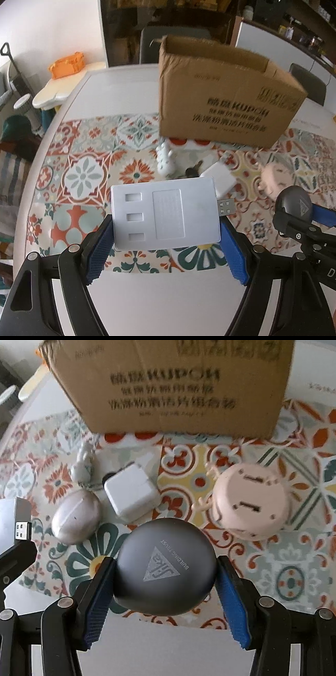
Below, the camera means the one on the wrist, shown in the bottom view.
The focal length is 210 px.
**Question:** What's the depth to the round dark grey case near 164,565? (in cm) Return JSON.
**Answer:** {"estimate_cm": 9.8}

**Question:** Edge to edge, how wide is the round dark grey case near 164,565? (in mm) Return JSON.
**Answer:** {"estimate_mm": 50}

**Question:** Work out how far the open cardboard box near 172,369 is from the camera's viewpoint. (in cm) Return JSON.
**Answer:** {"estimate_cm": 15.3}

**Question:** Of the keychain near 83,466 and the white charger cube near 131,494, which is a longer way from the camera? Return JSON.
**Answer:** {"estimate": "keychain"}

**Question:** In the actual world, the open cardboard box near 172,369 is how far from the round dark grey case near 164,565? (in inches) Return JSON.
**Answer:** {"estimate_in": 6.1}

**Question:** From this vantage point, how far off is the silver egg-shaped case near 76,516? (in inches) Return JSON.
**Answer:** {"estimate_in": 7.7}

